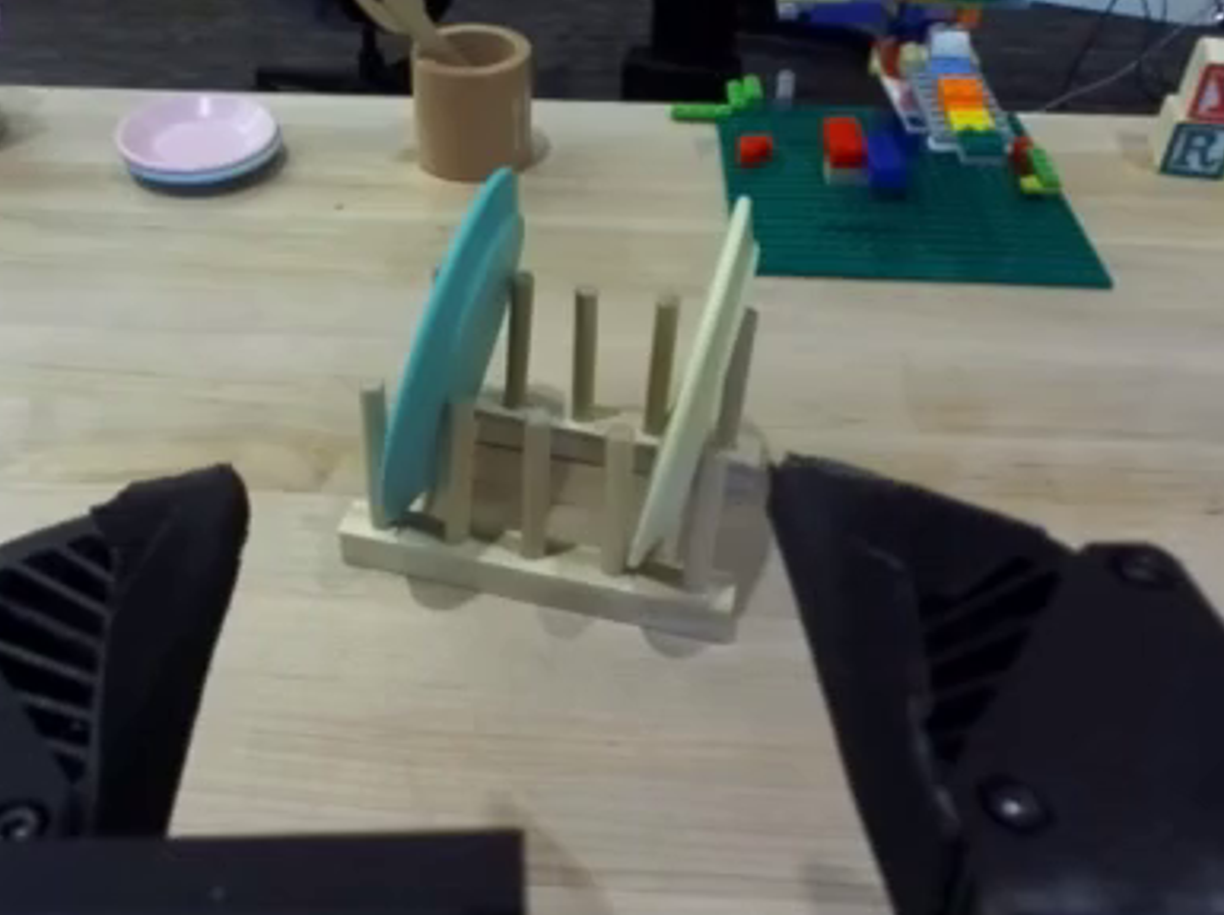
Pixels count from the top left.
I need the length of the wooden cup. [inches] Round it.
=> 3 inches
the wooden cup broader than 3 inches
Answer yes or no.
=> No
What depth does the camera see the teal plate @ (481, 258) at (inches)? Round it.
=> 13 inches
